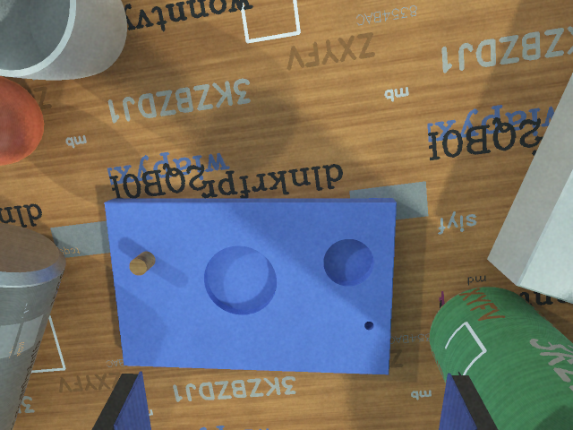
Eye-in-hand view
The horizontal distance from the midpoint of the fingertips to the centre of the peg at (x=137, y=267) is 3 inches.
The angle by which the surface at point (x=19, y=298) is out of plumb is 35 degrees.
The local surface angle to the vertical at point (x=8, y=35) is 6 degrees.
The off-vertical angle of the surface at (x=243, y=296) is 90 degrees.
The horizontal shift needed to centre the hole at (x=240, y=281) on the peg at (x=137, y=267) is 2 inches.
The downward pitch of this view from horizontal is 76 degrees.
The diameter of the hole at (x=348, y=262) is 1 inch.
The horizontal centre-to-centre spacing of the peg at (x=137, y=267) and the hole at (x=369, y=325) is 4 inches.
